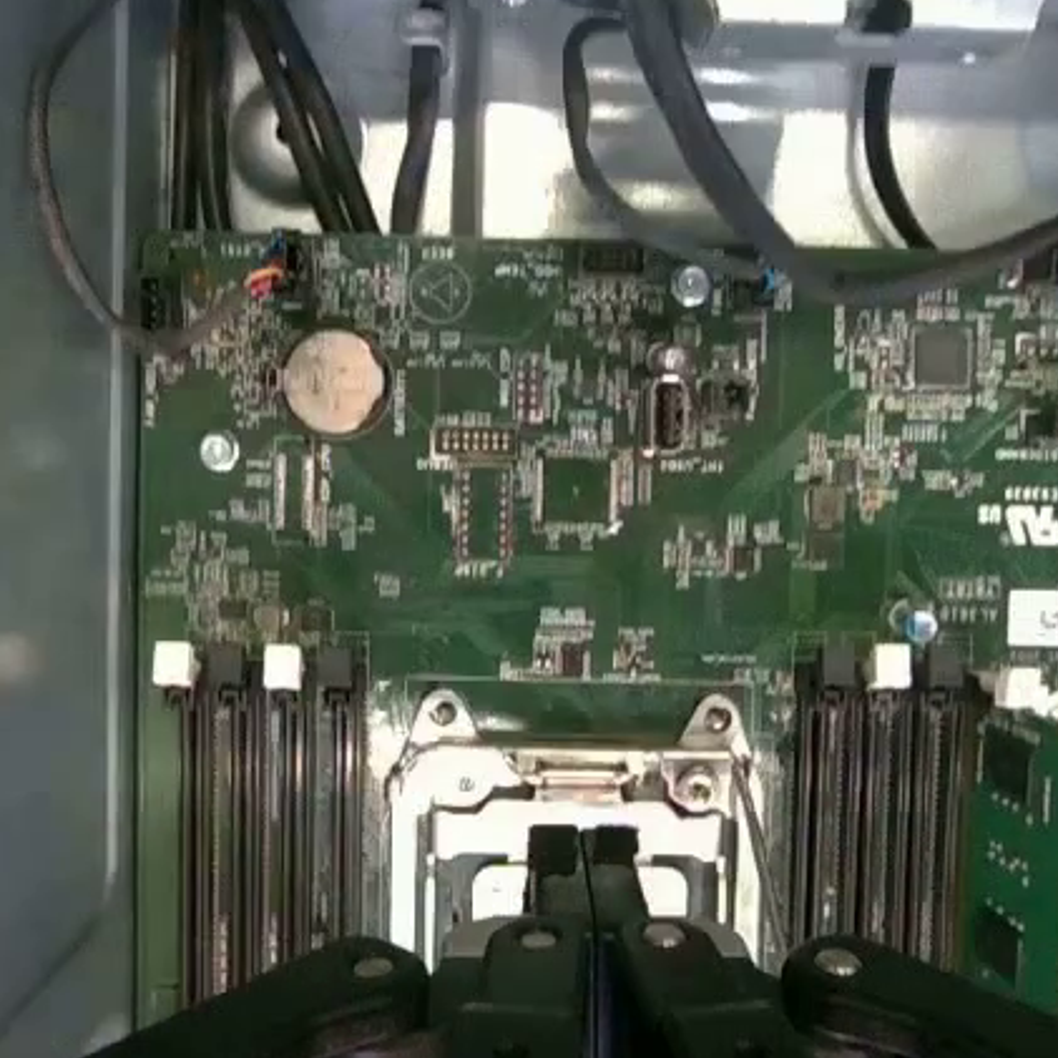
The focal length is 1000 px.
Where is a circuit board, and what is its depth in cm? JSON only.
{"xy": [591, 488], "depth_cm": 20.3}
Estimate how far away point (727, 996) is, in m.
0.097
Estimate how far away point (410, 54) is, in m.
0.215
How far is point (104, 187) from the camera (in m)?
0.187
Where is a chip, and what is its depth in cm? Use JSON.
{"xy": [943, 358], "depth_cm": 20.3}
